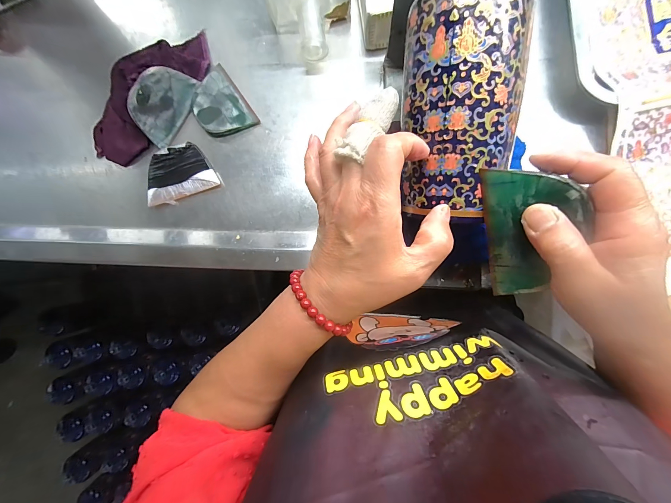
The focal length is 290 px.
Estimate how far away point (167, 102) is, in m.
0.320
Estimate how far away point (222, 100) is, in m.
0.324
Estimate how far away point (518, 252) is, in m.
0.190
